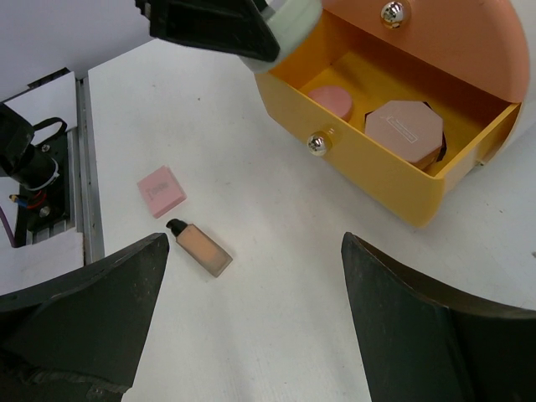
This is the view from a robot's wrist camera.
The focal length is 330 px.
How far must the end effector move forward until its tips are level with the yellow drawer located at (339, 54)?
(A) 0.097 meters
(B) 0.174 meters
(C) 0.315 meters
C
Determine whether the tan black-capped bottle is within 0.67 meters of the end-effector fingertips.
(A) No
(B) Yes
B
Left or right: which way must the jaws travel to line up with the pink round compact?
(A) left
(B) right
B
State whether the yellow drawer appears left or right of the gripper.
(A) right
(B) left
A
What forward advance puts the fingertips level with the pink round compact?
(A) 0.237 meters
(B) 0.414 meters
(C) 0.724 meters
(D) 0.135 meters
A
